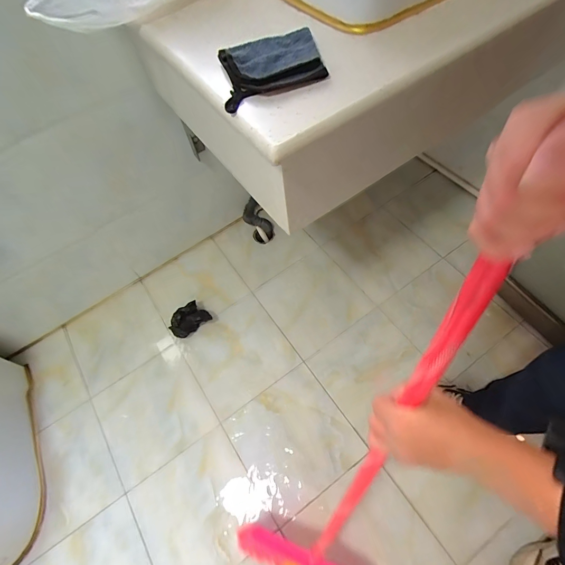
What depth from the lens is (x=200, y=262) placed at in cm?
119.3

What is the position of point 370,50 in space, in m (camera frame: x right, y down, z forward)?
(0.117, -0.307, 0.436)

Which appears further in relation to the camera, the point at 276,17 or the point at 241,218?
the point at 241,218

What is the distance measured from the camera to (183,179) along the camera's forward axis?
1016mm

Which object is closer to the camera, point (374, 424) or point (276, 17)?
point (374, 424)

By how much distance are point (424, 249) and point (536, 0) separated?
2.491 ft

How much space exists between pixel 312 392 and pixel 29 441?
0.814m

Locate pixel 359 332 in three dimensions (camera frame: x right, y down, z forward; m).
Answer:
(0.238, 0.156, 1.020)

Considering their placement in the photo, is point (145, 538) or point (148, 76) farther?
point (145, 538)

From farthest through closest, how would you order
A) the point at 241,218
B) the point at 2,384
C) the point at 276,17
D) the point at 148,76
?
the point at 241,218, the point at 2,384, the point at 148,76, the point at 276,17

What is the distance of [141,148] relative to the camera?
846mm

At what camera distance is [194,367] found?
1003mm

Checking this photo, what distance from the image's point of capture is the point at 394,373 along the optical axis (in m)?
0.949

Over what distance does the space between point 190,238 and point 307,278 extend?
45.5 cm

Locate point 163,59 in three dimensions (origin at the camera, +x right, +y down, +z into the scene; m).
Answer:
(-0.170, -0.318, 0.470)

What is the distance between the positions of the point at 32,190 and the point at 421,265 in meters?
1.126

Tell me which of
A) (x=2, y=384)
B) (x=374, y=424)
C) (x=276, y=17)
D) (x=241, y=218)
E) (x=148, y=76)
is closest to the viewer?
(x=374, y=424)

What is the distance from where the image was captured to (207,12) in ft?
1.744

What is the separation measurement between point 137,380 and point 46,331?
35.1cm

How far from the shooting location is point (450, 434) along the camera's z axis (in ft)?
0.988

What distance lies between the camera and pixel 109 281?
110.0cm

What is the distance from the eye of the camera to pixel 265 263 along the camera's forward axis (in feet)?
3.874

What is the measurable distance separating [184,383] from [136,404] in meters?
0.147
